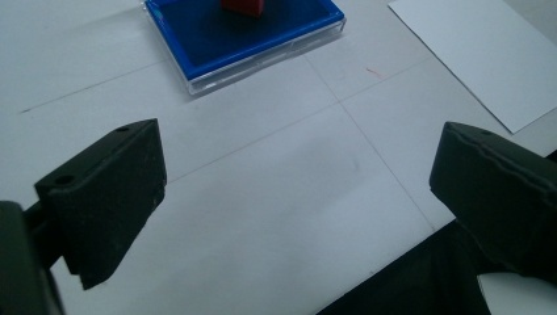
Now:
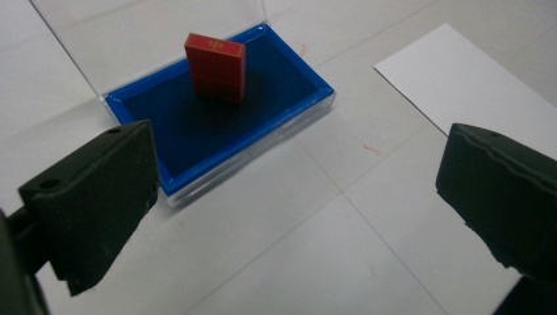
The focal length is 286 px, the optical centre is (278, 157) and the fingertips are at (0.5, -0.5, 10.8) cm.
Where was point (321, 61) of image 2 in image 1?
out of view
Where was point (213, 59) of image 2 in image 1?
out of view
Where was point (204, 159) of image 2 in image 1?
[222, 56]
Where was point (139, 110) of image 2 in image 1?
[172, 14]
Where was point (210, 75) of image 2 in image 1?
out of view
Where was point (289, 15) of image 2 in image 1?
out of view
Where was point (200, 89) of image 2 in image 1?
[225, 3]
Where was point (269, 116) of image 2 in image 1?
[282, 30]
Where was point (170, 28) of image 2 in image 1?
out of view
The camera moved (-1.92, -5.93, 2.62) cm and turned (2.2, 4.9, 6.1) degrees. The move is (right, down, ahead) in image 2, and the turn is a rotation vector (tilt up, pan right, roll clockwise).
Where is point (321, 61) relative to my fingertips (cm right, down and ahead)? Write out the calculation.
In image 1: out of view, so can't triangulate
Estimated depth ≈ 23.9 cm
Right of the camera = (x − centre x) × depth ÷ focal length = (321 − 278) × 23.9 ÷ 286 = 3.6 cm
Down from the camera = (y − centre y) × depth ÷ focal length = (61 − 157) × 23.9 ÷ 286 = -8.0 cm
From the fingertips = (right, down, depth) − fingertips = (3.6, -8.0, 23.9) − (0.5, -0.5, 10.8) = (3.1, -7.5, 13.1) cm
Between the fingers? no
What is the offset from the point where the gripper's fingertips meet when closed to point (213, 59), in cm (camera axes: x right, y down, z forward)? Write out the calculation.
In image 1: out of view, so can't triangulate
Estimated depth ≈ 16.4 cm
Right of the camera = (x − centre x) × depth ÷ focal length = (213 − 278) × 16.4 ÷ 286 = -3.7 cm
Down from the camera = (y − centre y) × depth ÷ focal length = (59 − 157) × 16.4 ÷ 286 = -5.6 cm
From the fingertips = (right, down, depth) − fingertips = (-3.7, -5.6, 16.4) − (0.5, -0.5, 10.8) = (-4.2, -5.1, 5.6) cm
Between the fingers? no
